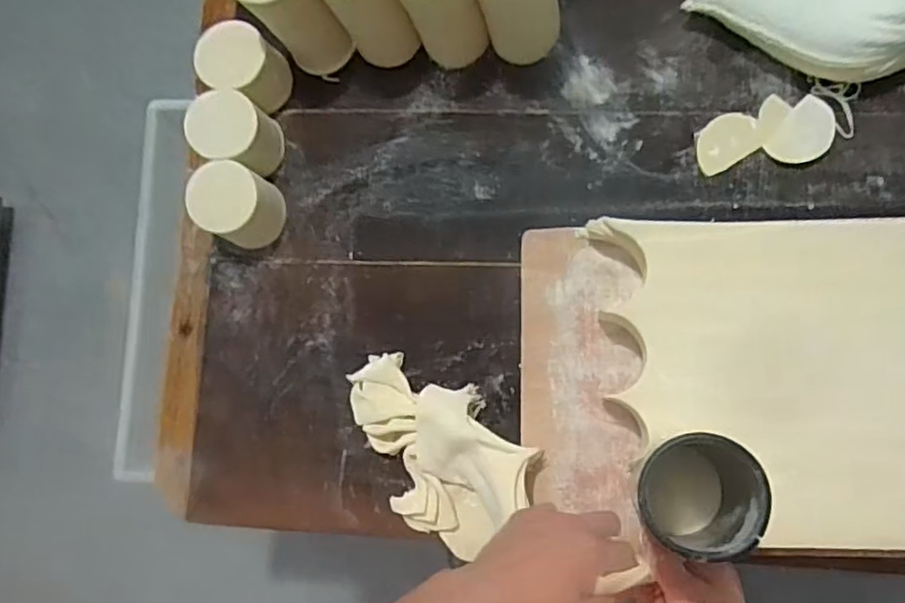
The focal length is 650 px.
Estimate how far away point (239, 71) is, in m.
0.631
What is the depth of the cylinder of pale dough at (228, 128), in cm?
65.3
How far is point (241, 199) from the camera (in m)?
0.607
